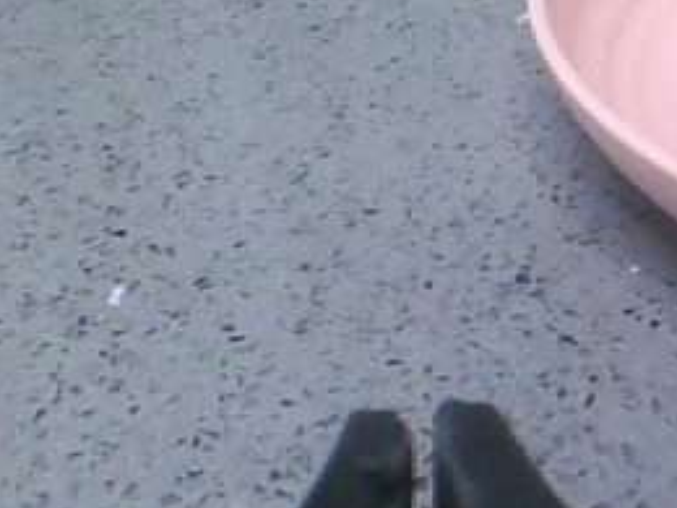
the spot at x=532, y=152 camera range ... 24.7 centimetres
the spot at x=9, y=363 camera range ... 21.4 centimetres
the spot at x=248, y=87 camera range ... 28.0 centimetres
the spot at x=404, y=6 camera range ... 30.6 centimetres
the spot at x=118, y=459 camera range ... 19.3 centimetres
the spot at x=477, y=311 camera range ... 21.1 centimetres
